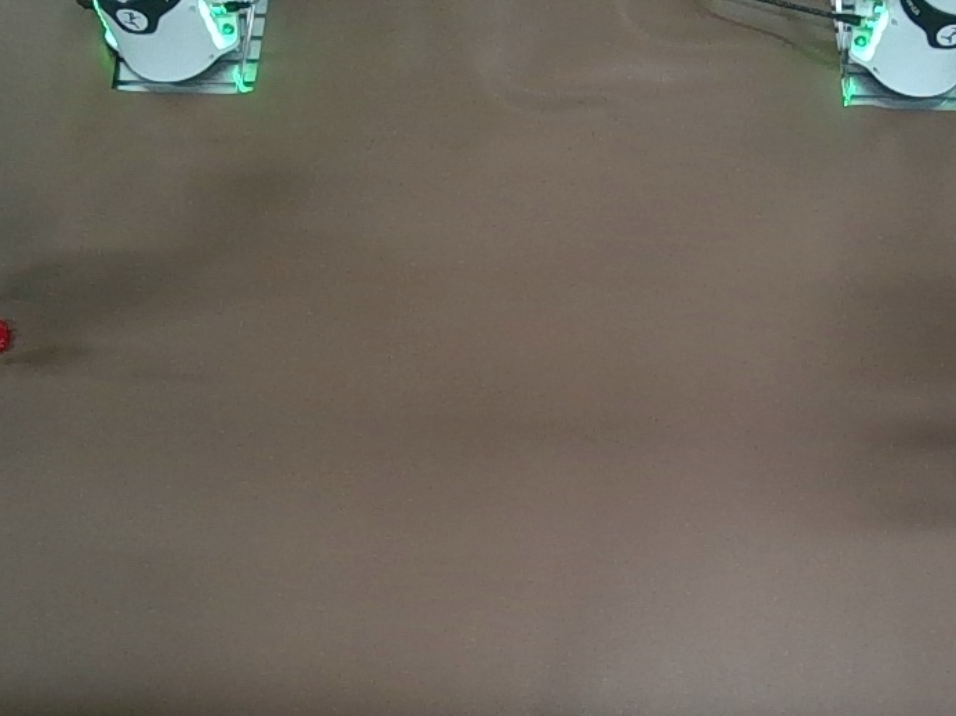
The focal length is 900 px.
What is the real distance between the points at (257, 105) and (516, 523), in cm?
68.0
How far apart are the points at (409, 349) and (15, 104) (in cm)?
66.8
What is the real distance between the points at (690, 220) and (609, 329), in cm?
19.3
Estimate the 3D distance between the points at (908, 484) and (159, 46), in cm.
111.2
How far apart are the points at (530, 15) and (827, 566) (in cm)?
84.9
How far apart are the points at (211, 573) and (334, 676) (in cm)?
18.9
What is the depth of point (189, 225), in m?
1.187
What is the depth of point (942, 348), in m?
1.129
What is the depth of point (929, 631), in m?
1.017
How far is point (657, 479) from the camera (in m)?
1.073
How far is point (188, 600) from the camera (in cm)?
102.8
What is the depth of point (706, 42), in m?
1.250
